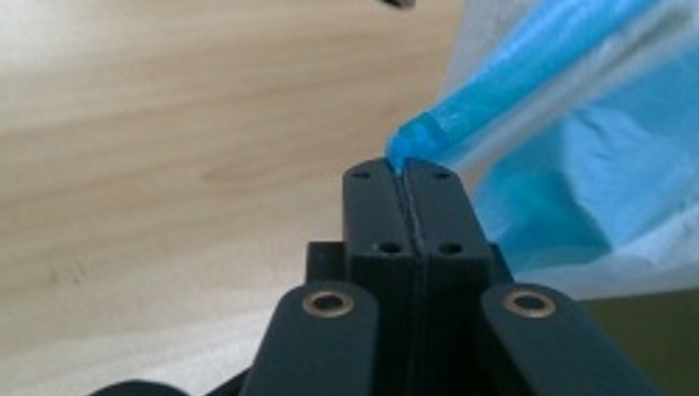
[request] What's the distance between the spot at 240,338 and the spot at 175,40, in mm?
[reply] Straight line: 181 millimeters.
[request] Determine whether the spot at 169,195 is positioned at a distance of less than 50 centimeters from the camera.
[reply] Yep
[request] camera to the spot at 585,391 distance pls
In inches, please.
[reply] I'd say 2.4 inches.
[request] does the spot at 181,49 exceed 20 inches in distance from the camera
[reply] Nope
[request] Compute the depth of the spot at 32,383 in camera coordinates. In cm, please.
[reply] It's roughly 21.3 centimeters from the lens.
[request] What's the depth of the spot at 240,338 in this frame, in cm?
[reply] About 25.6 centimeters.
